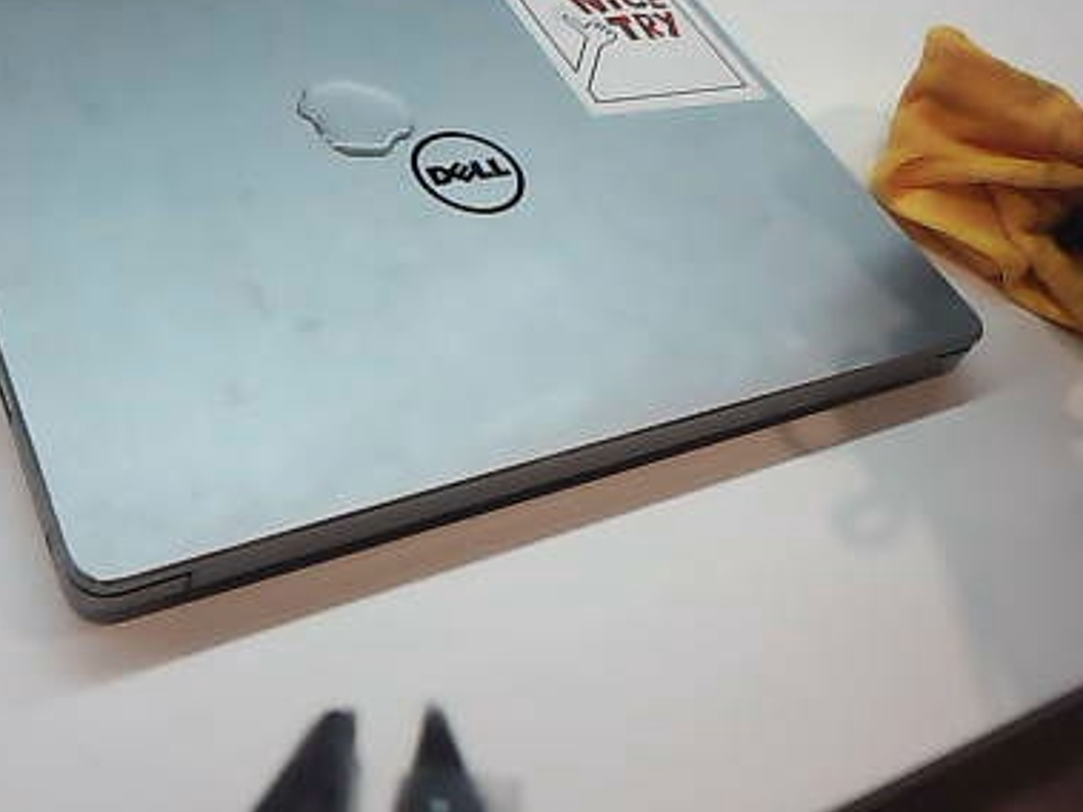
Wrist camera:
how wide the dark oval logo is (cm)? 4 cm
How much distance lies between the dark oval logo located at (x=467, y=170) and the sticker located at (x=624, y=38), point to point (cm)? 12 cm
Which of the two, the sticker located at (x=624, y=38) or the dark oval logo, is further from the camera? the sticker
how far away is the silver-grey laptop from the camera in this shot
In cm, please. 40 cm
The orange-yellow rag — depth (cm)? 53 cm
